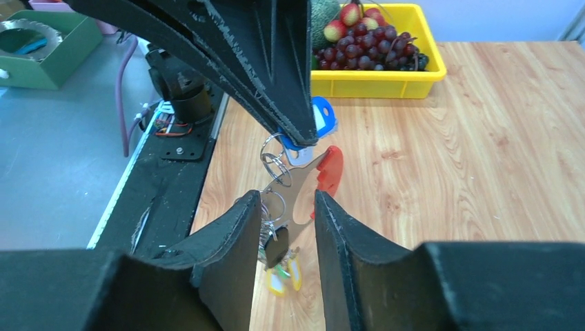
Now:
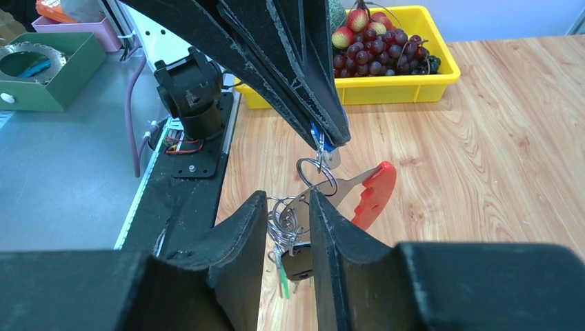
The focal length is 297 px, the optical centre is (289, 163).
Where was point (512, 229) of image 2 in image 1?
[482, 223]
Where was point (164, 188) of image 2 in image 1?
[151, 168]
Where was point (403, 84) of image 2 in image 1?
[390, 79]
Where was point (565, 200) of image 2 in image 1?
[535, 198]
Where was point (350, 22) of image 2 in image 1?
[342, 16]
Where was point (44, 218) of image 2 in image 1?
[33, 191]
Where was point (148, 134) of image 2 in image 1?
[139, 115]
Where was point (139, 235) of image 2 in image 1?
[124, 212]
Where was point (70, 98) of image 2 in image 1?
[64, 77]
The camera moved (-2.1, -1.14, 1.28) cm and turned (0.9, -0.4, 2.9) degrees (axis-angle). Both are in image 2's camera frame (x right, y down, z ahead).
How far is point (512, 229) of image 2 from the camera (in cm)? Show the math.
Same point in image 1: (482, 223)
Lens distortion: small
Corrected for the turn = (482, 223) rotated by (-0.9, 0.4, -2.9) degrees = (488, 218)
Shift in x = 488 - 512 = -24 px
Pixels from centre = 488 - 289 = 199 px
Depth = (focal length · move right - pixels from centre · move ahead) / shift = (297 · (-2.1) - 199 · 1.28) / (-24) = (-623.7 - 254.72) / (-24) = -878.42 / (-24) = 36.6 cm
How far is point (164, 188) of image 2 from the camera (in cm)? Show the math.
Same point in image 1: (151, 168)
Lens distortion: small
Corrected for the turn = (151, 168) rotated by (-0.9, 0.4, -2.9) degrees = (154, 180)
Shift in x = 154 - 164 = -10 px
Pixels from centre = 154 - 289 = -135 px
Depth = (focal length · move right - pixels from centre · move ahead) / shift = (297 · (-2.1) - (-135) · 1.28) / (-10) = (-623.7 - (-172.8)) / (-10) = -450.9 / (-10) = 45.1 cm
